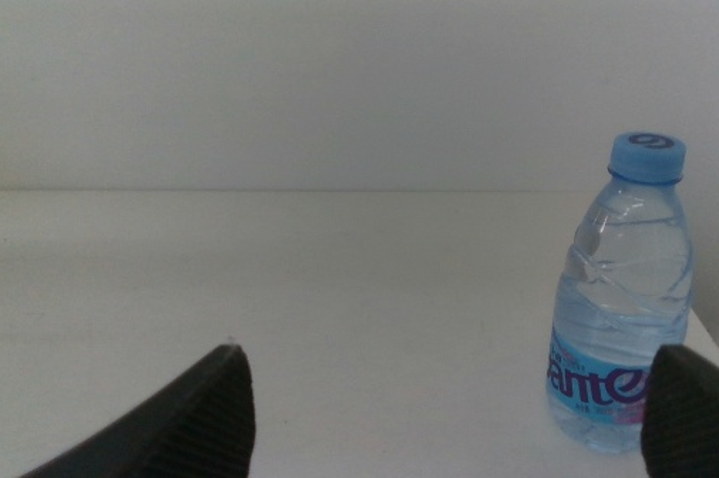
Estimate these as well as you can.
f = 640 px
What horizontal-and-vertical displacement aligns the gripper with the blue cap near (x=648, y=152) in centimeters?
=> 9.1 cm to the right and 0.3 cm up
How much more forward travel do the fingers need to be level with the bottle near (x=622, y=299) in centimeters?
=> Approximately 16.7 cm
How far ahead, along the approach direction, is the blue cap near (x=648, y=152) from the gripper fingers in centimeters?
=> Approximately 16.7 cm
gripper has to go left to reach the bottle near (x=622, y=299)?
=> No
